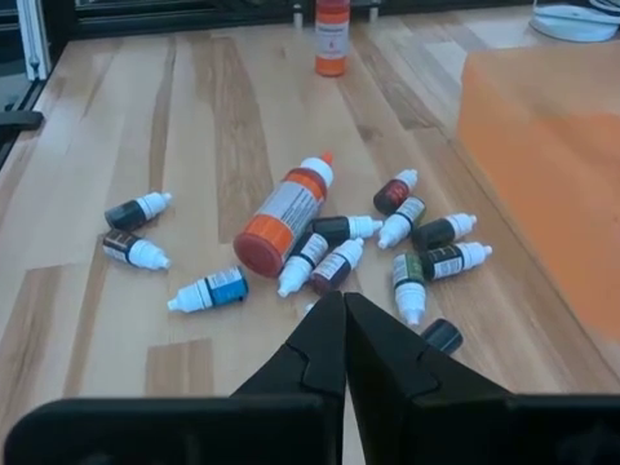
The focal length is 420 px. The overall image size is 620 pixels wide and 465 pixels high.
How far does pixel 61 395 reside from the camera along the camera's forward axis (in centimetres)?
22.1

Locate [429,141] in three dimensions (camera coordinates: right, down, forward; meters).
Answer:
(0.109, -0.083, 0.387)

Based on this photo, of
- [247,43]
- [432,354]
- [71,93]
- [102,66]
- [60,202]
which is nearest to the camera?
[432,354]

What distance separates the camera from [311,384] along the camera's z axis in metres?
0.061

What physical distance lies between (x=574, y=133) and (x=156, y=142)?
1.275 ft

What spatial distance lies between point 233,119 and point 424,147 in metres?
0.185

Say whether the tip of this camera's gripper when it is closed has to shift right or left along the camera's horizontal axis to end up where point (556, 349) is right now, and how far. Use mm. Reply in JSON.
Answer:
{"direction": "right", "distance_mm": 133}

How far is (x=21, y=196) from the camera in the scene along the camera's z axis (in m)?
0.334

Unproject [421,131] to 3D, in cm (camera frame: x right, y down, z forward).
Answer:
(10.5, -9.6, 39.9)

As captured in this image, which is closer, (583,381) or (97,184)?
(583,381)

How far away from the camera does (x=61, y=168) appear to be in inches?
14.17

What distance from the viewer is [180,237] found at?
30.3cm

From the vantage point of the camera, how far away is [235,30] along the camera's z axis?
0.570 meters

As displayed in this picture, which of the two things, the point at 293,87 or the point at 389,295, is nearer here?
the point at 389,295

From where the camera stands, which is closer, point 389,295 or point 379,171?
point 389,295

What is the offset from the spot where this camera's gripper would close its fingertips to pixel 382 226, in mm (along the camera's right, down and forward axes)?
(42, -23, 183)

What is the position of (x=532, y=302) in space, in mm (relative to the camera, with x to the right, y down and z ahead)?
(139, 44, 264)

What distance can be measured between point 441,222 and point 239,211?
0.148 meters

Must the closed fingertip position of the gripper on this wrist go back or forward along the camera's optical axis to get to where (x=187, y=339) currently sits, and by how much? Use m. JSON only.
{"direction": "forward", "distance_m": 0.136}

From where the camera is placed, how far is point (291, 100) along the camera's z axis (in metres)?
0.439

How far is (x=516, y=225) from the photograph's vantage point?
311 mm

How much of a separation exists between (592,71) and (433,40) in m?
0.208

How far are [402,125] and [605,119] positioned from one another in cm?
19.9

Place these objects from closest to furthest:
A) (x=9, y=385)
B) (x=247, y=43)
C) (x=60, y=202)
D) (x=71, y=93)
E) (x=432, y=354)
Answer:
(x=432, y=354) → (x=9, y=385) → (x=60, y=202) → (x=71, y=93) → (x=247, y=43)

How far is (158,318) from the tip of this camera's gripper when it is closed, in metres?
0.181

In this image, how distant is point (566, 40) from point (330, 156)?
0.423 metres

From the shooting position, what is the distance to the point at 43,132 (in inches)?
15.71
